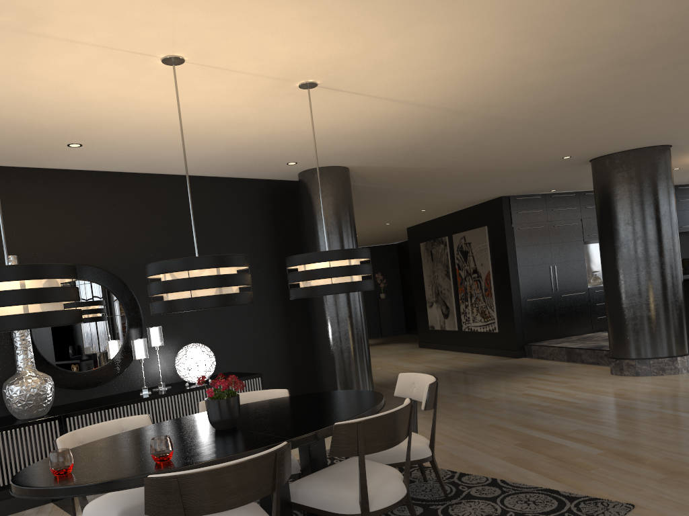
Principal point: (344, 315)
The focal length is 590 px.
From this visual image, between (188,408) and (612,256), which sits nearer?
(188,408)

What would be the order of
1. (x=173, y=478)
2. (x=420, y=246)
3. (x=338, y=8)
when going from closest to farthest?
(x=173, y=478), (x=338, y=8), (x=420, y=246)

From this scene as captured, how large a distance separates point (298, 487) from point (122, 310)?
2.90 m

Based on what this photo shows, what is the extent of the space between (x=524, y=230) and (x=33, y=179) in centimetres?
759

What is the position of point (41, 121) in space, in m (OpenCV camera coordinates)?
(-1.95, -1.24, 3.82)

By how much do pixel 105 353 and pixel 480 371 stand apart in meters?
5.69

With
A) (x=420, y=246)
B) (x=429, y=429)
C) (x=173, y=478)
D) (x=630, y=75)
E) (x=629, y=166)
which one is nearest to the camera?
(x=173, y=478)

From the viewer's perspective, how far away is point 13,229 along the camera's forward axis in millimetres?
4750

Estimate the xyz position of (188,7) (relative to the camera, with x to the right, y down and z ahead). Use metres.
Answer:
(-0.68, -1.34, 2.60)

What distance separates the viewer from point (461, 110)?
465 cm

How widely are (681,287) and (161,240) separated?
5.99 metres

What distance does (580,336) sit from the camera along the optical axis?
404 inches

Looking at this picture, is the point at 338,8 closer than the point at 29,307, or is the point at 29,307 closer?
the point at 29,307

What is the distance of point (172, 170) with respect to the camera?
18.2 feet

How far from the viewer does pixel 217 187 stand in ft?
19.6

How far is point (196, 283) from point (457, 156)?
13.9ft

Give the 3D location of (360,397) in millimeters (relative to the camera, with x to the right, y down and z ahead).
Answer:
(97, 509, 3654)

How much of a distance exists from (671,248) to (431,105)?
14.0ft

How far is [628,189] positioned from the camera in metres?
7.13

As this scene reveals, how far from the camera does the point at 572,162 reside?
297 inches

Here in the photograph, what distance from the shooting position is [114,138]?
434 centimetres

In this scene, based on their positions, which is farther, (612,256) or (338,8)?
(612,256)

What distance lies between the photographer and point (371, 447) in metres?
2.92
